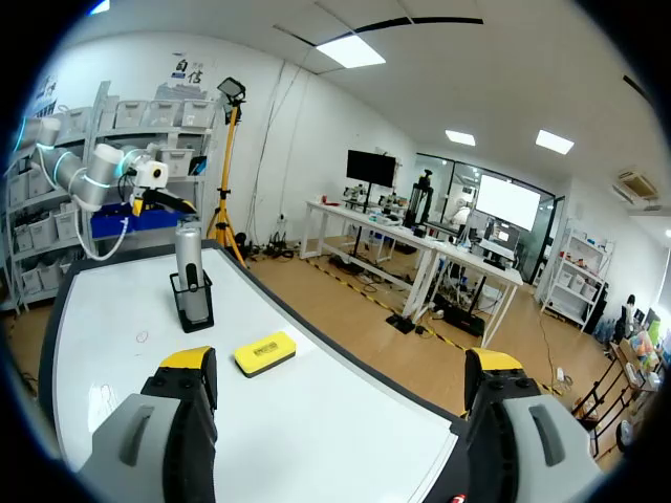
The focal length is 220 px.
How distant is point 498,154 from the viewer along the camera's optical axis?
368.1 centimetres

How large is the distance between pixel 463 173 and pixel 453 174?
293mm

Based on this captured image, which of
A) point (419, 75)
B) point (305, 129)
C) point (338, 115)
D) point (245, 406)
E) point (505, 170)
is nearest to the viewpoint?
point (245, 406)

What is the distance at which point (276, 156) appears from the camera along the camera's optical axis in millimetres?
2589

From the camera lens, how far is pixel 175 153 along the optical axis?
1.190 meters

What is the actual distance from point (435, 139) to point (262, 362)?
567.5 cm

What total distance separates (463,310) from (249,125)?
10.723 feet

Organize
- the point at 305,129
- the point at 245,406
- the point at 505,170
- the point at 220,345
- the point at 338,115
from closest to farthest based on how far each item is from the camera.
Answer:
the point at 245,406 < the point at 220,345 < the point at 305,129 < the point at 338,115 < the point at 505,170

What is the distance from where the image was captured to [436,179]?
529.0 cm

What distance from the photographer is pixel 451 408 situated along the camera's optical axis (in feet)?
3.348

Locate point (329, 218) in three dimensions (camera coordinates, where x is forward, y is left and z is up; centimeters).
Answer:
(378.1, 19.5, 65.5)

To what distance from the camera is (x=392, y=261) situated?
351.0cm

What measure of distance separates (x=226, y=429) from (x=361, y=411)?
7.94 inches

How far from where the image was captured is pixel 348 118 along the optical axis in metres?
3.254

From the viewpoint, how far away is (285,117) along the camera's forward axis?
95.82 inches

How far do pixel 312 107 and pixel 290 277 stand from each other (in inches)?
94.92

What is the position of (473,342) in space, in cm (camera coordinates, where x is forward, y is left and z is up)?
(170.5, -124.9, -80.9)

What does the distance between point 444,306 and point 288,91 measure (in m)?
3.294

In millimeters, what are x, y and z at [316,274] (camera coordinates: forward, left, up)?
(2527, 287, -202)

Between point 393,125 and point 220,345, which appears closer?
point 220,345

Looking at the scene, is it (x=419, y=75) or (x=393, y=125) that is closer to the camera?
(x=419, y=75)

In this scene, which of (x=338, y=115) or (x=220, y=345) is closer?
(x=220, y=345)

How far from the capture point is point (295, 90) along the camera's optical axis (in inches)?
91.75
